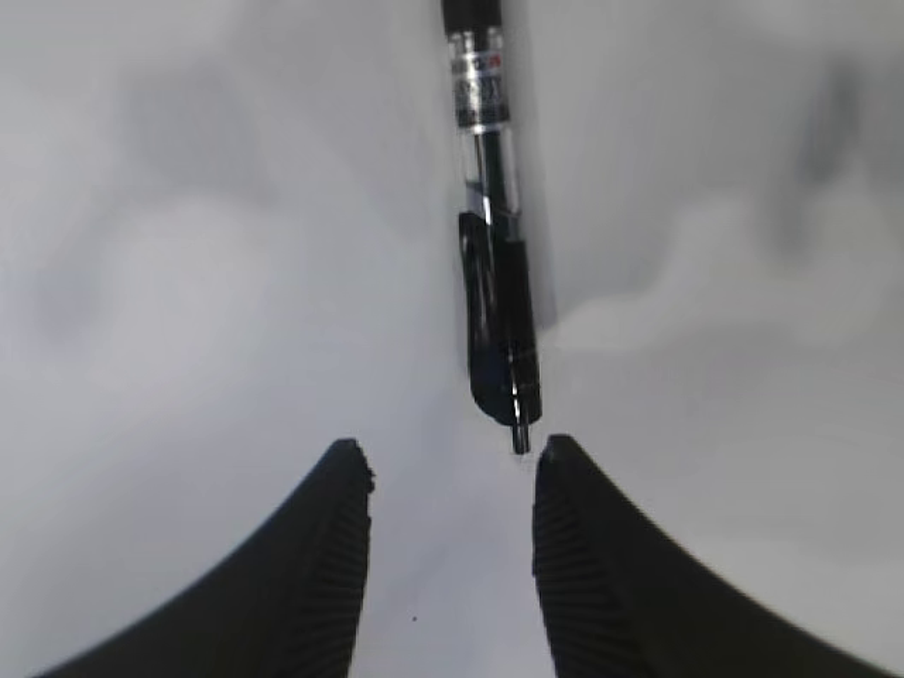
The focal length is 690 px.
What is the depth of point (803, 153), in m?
0.152
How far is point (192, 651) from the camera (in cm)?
6.3
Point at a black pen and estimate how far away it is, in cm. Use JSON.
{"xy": [503, 366], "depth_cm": 15.3}
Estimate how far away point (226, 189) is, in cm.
14.9
